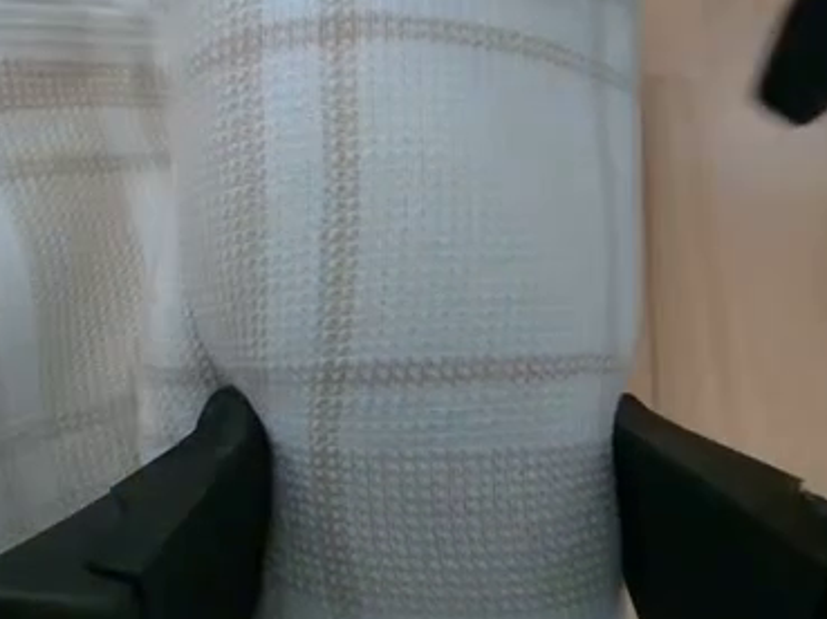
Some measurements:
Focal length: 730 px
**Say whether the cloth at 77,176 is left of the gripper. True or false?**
True

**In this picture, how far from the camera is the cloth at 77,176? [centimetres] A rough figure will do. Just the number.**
11

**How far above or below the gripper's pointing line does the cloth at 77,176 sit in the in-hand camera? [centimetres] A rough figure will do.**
4 up

